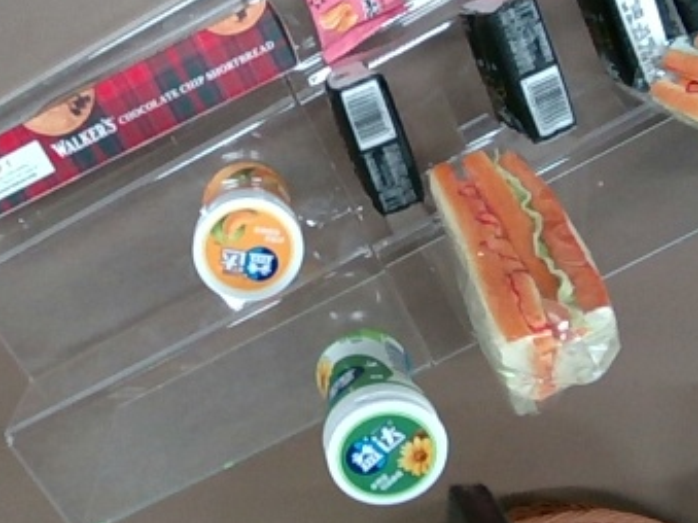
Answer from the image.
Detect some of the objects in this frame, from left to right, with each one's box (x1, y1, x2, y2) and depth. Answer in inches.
1. small black box: [327, 64, 424, 214]; 15.8 in
2. wrapped sandwich: [430, 152, 620, 414]; 12.9 in

